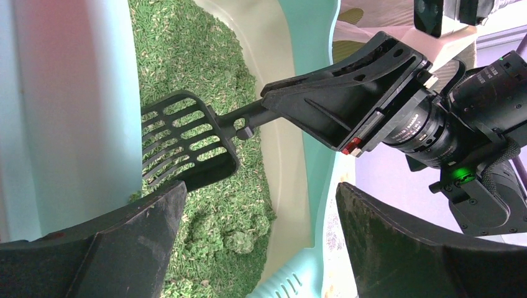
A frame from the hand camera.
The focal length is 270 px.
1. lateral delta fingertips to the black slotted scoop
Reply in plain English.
The arm's lateral step to align the jaws with the black slotted scoop is 2.9 inches to the left.
